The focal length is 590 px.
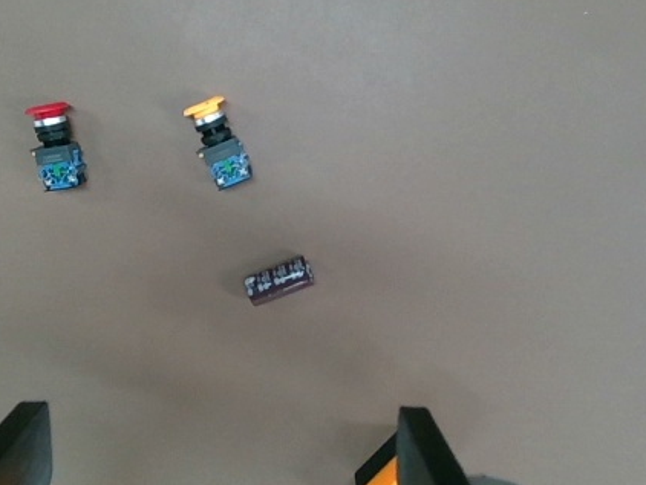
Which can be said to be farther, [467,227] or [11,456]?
[467,227]

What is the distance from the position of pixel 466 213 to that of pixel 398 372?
171 millimetres

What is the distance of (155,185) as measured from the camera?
54.7 centimetres

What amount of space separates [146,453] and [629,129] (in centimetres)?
56.9

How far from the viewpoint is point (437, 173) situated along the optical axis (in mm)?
560

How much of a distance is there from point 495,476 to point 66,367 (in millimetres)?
453

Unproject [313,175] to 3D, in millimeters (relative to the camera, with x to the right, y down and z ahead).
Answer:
(-10, -63, 553)

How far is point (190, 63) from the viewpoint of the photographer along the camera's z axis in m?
0.522

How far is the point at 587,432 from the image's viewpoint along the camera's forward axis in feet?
2.080

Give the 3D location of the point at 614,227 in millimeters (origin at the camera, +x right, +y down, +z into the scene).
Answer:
(273, -16, 582)

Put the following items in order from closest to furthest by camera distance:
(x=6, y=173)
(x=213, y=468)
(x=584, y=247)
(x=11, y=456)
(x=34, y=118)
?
(x=11, y=456), (x=34, y=118), (x=6, y=173), (x=584, y=247), (x=213, y=468)

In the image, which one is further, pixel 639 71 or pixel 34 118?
pixel 639 71

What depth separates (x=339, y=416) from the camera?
0.616 metres

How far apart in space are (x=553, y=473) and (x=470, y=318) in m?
0.193

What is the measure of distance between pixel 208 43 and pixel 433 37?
0.662 ft

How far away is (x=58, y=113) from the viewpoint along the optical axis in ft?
1.656

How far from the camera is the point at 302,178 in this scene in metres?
0.553

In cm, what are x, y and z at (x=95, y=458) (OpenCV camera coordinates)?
(-23.9, 22.6, 61.4)

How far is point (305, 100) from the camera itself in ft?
1.758

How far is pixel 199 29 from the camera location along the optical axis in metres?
0.515

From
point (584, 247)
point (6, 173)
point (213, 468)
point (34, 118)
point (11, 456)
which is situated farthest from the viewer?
point (213, 468)

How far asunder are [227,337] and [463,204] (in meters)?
0.261

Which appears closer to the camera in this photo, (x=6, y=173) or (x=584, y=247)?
(x=6, y=173)
